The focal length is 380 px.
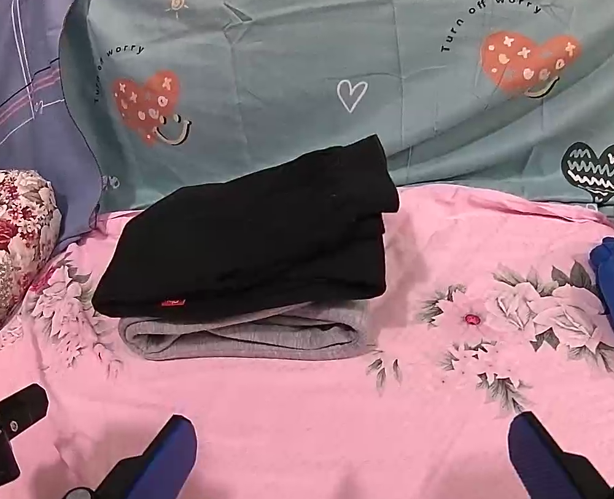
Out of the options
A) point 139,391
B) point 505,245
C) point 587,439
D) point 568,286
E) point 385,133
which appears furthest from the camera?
point 385,133

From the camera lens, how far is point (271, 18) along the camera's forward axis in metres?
0.466

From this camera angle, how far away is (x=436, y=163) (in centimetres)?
51.9

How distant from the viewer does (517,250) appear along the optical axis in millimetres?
409

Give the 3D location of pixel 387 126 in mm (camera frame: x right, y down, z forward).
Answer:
(107, -177, 506)

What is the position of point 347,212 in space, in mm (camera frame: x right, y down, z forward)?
(30, -28, 281)

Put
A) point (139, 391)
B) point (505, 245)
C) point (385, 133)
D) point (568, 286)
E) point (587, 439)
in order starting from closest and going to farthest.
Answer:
1. point (587, 439)
2. point (139, 391)
3. point (568, 286)
4. point (505, 245)
5. point (385, 133)

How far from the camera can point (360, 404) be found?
0.886 ft

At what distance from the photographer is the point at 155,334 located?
33.6 cm

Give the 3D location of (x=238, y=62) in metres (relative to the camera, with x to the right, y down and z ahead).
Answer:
(-0.106, -0.277, 0.503)

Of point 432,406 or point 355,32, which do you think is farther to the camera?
point 355,32

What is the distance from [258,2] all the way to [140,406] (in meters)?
0.521

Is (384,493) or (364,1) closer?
(384,493)

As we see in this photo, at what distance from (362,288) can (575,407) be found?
0.201 metres

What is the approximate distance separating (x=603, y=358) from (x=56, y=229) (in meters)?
0.803

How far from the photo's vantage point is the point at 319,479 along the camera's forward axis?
21.8 centimetres

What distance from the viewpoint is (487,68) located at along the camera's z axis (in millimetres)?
437

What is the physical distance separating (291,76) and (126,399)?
17.83 inches

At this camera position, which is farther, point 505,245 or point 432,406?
point 505,245

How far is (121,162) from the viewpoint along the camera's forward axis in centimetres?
64.4

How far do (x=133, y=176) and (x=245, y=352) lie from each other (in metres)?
0.495

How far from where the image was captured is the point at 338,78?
1.623ft

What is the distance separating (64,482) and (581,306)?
52.8 centimetres
